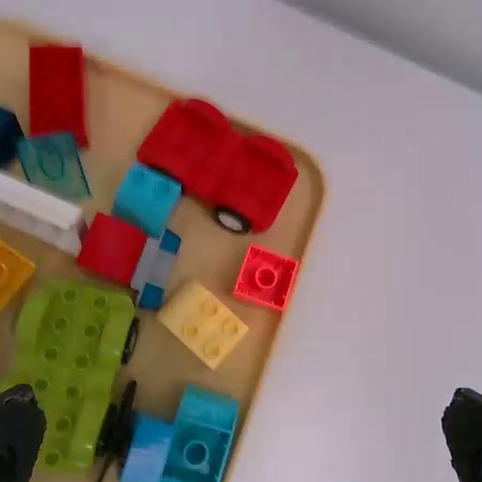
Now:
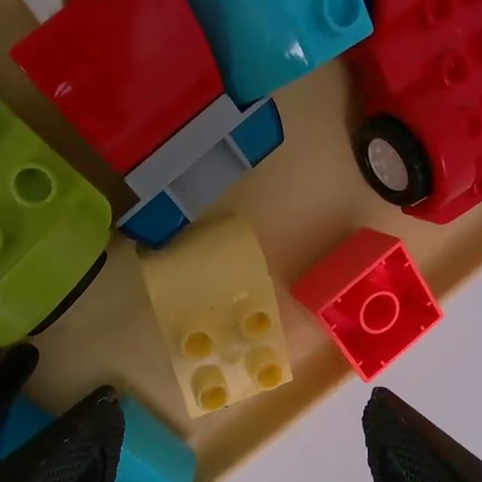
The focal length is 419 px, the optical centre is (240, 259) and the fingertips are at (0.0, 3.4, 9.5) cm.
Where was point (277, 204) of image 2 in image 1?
[199, 264]
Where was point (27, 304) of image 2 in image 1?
[116, 344]
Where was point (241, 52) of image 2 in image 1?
[144, 221]
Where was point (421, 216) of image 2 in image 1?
[256, 232]
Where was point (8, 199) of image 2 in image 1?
[94, 311]
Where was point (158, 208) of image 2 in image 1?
[148, 291]
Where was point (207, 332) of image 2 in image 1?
[194, 325]
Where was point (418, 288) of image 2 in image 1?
[274, 257]
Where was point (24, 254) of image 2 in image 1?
[107, 325]
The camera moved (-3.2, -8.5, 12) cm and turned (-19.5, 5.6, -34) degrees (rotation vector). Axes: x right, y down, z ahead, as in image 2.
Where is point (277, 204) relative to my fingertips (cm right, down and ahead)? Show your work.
Same point in image 1: (199, 264)
Lens distortion: small
With the camera's turn undone = (199, 264) rotated by (19.5, -5.6, 34) degrees = (203, 85)
Shift in y = 85 - 204 = -119 px
Pixels from centre = 85 - 259 = -174 px
Depth = (focal length × move down - pixels from centre × move ahead) / shift = (419 × (-8.5) - (-174) × 12) / (-119) = (-3561.5 - (-2088)) / (-119) = -1473.5 / (-119) = 12.4 cm
Right of the camera = (x - centre x) × depth / focal length = (277 - 240) × 12.4 / 419 = 1.1 cm
Down from the camera = (y - centre y) × depth / focal length = (204 - 259) × 12.4 / 419 = -1.6 cm
From the fingertips = (right, down, depth) - fingertips = (1.1, -1.6, 12.4) - (0.0, 3.4, 9.5) = (1.1, -5.0, 2.9) cm
Between the fingers? no
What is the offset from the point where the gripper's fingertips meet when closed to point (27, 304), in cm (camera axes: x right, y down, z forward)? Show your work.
Same point in image 1: (116, 344)
Lens distortion: small
With the camera's turn undone = (116, 344) rotated by (19.5, -5.6, 34) degrees = (84, 107)
Shift in y = 107 - 304 = -197 px
Pixels from centre = 107 - 259 = -152 px
Depth = (focal length × move down - pixels from centre × move ahead) / shift = (419 × (-8.5) - (-152) × 12) / (-197) = (-3561.5 - (-1824)) / (-197) = -1737.5 / (-197) = 8.8 cm
Right of the camera = (x - centre x) × depth / focal length = (27 - 240) × 8.8 / 419 = -4.5 cm
Down from the camera = (y - centre y) × depth / focal length = (304 - 259) × 8.8 / 419 = 0.9 cm
From the fingertips = (right, down, depth) - fingertips = (-4.5, 0.9, 8.8) - (0.0, 3.4, 9.5) = (-4.5, -2.5, -0.7) cm
Between the fingers? no
